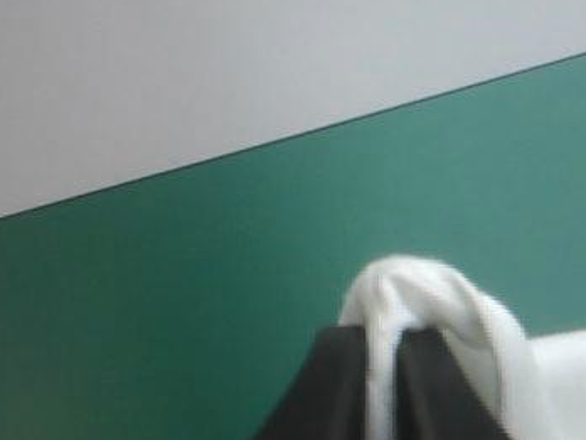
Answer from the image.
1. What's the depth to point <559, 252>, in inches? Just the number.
16.3
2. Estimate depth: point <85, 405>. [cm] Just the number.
41.4
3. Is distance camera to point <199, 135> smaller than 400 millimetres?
no
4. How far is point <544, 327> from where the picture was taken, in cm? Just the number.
39.1
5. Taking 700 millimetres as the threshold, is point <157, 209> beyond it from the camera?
no
